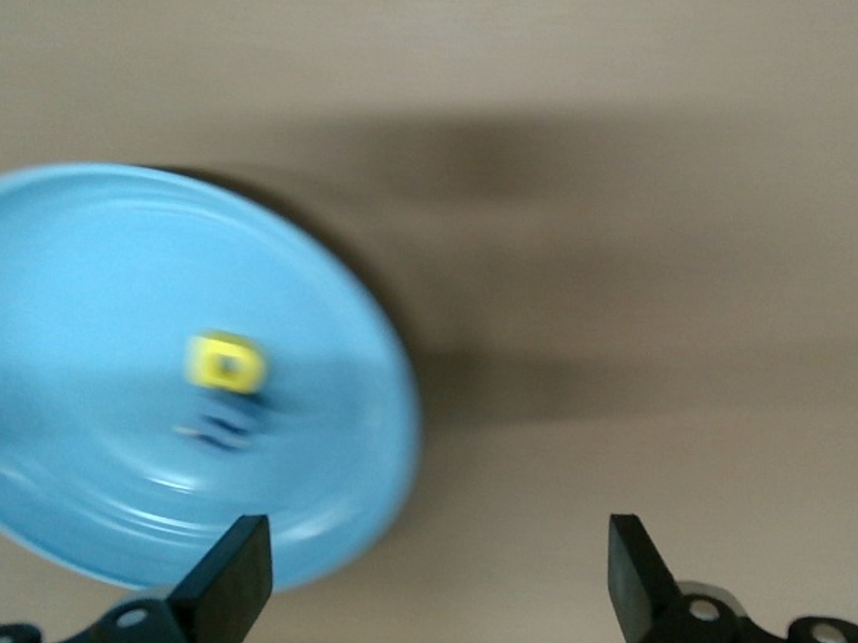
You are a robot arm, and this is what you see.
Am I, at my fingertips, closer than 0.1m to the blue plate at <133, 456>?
No.
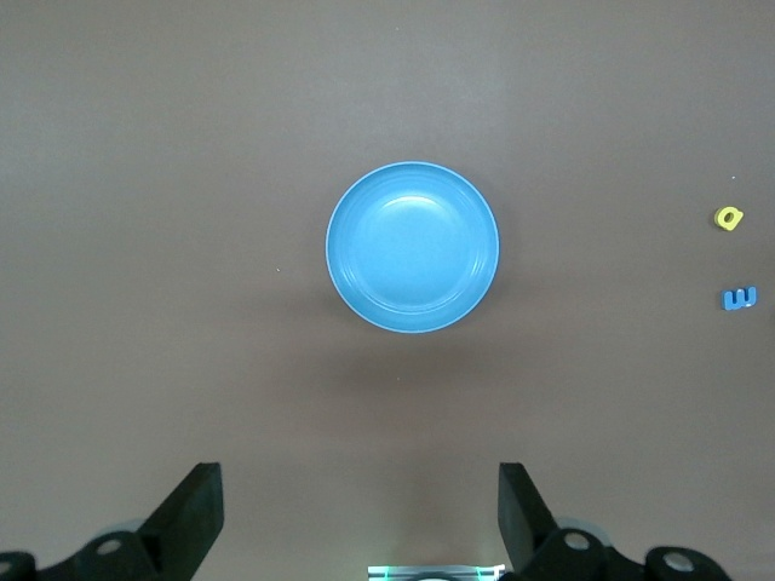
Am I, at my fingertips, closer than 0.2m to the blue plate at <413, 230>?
No.
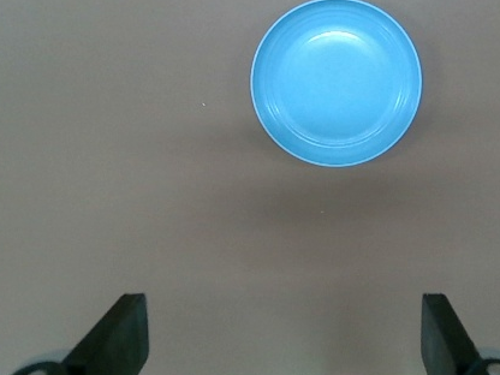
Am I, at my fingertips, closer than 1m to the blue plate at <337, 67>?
Yes.
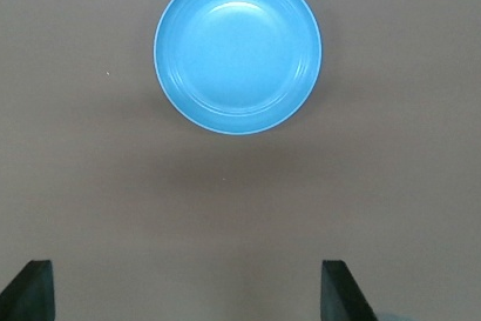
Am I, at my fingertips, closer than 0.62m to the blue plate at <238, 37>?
Yes.
